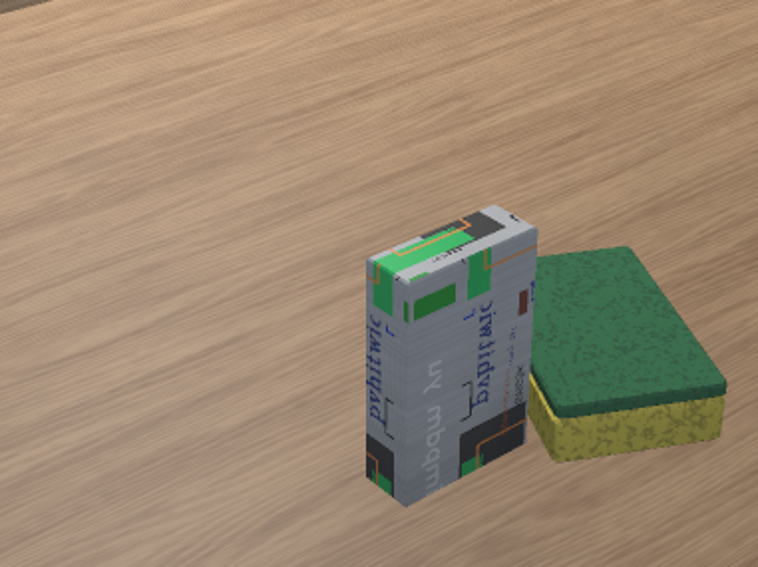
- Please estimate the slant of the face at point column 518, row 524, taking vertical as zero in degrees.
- 90°
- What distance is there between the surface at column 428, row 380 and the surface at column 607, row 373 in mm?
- 83 mm
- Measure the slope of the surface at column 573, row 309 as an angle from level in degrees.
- 0°
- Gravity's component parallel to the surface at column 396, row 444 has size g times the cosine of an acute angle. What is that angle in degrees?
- 0°
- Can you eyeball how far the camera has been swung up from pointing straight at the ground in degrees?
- 58°
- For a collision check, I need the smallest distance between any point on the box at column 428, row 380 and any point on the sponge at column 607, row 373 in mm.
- 6 mm
